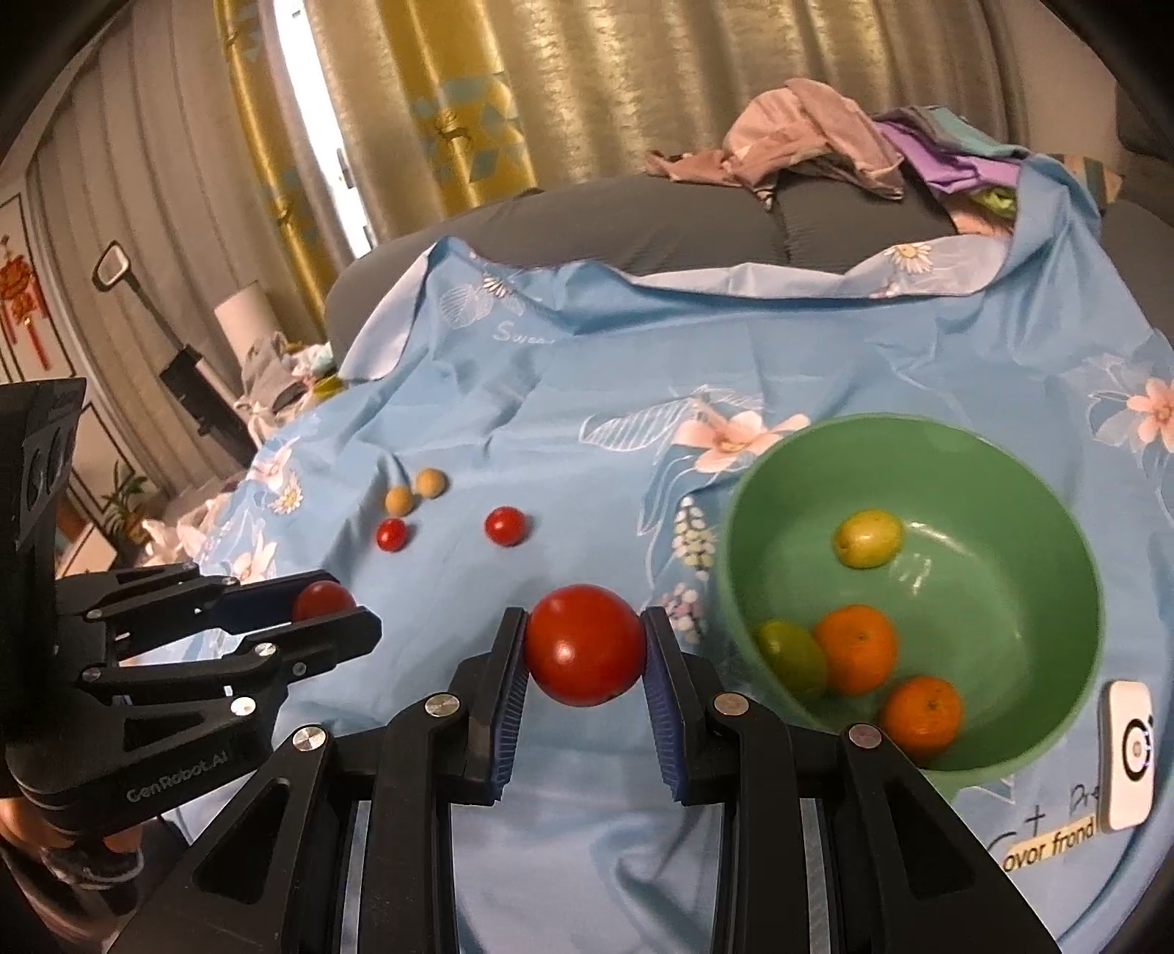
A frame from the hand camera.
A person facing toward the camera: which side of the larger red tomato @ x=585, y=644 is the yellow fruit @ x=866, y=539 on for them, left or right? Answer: left
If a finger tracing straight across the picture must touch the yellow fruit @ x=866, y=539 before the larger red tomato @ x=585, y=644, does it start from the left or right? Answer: right
